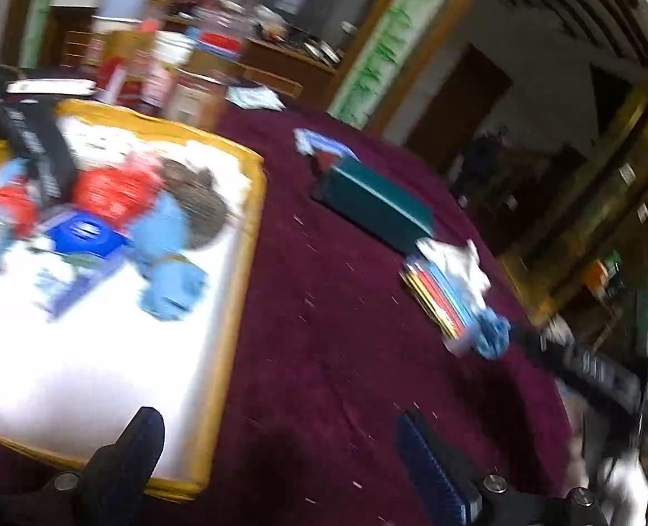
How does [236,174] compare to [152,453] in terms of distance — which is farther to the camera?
[236,174]

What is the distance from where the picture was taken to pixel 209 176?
0.251 metres

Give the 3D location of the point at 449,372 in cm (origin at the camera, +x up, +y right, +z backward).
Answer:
(-10.0, 12.3, -30.3)

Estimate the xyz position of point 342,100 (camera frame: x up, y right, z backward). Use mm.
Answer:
(722, 101, -1402)

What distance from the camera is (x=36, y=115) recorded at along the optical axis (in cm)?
18.4

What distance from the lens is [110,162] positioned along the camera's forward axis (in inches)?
9.44

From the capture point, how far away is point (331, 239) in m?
0.364

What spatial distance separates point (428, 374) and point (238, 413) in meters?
0.183

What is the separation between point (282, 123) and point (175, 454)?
0.569 meters

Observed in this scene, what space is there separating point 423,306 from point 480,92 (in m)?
4.995

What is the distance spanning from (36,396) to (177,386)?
79 millimetres

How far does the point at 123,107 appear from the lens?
1.252ft

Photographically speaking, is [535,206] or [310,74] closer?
[310,74]

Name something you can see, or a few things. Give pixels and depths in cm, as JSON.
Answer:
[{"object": "rolled blue towel", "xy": [168, 263], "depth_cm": 19.2}, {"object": "yellow-rimmed tray", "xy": [241, 268], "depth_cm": 20.3}]

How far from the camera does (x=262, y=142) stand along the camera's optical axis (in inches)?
18.72

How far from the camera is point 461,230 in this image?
66.3 centimetres

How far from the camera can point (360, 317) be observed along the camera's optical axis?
292 millimetres

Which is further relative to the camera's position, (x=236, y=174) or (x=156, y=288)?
(x=236, y=174)
